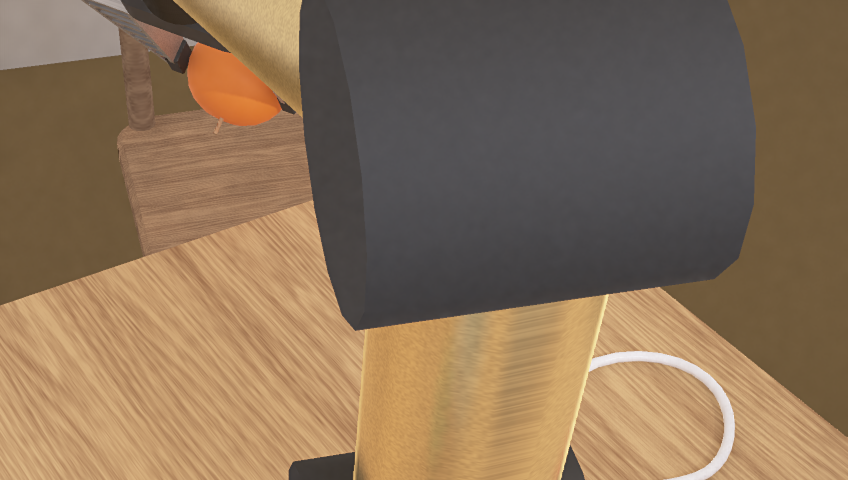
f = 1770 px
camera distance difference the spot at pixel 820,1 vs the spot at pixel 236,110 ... 209cm
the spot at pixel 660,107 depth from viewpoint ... 39cm
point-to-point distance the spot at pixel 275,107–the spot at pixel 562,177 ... 66cm
